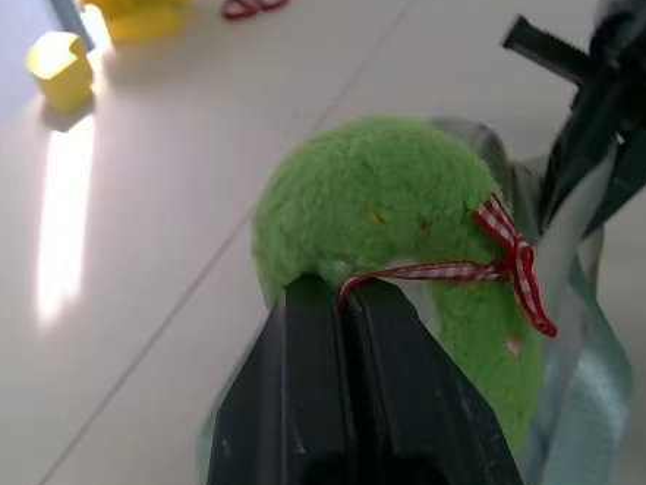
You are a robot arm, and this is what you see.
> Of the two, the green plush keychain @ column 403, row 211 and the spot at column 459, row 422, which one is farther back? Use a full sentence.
Between the spot at column 459, row 422 and the green plush keychain @ column 403, row 211, the one that lies farther from the camera is the green plush keychain @ column 403, row 211.
